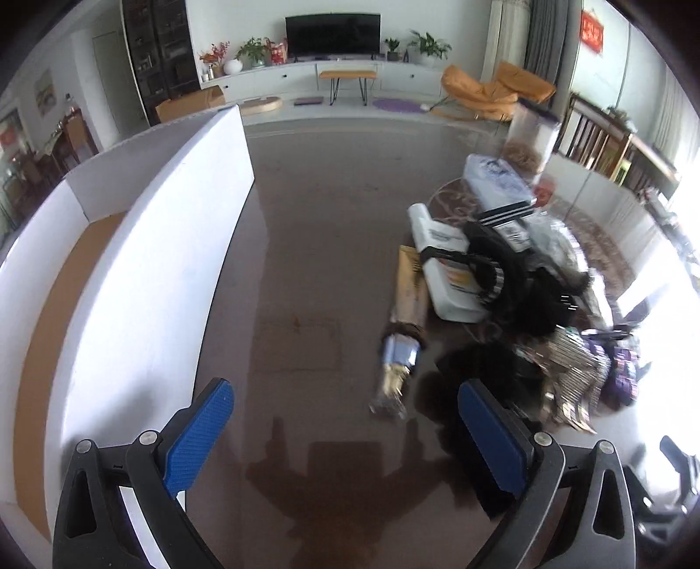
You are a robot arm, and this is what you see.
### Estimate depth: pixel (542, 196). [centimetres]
Somewhere near 28.8 cm.

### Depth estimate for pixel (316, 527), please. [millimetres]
111 mm from the camera.

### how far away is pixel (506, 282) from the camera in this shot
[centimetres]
The depth is 15.7 cm.

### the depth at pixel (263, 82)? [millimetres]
1840 mm, roughly.

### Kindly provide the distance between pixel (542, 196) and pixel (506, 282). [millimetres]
Approximately 260 mm.

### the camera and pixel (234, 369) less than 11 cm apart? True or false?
false

